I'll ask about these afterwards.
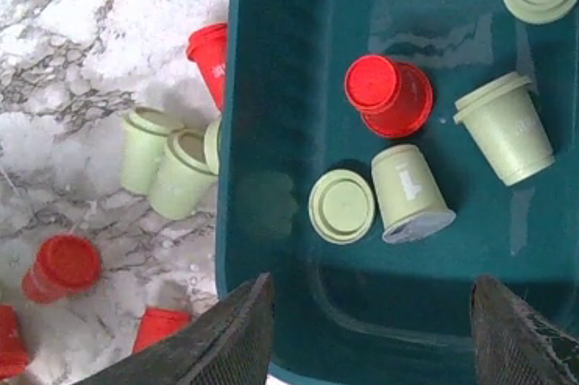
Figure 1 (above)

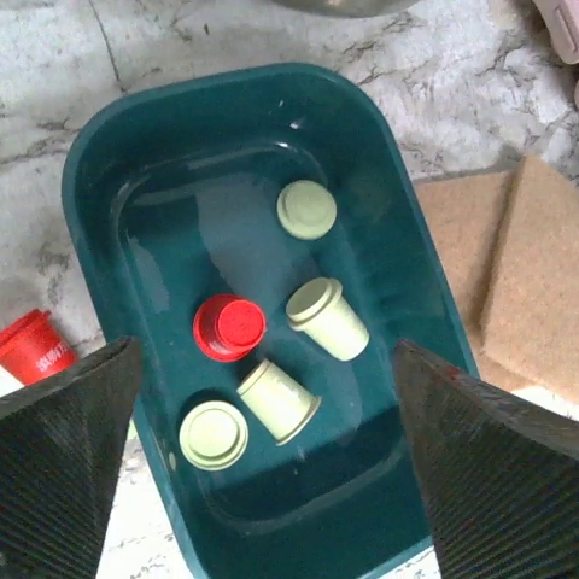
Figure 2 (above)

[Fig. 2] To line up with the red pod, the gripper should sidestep left.
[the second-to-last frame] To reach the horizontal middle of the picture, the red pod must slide left.
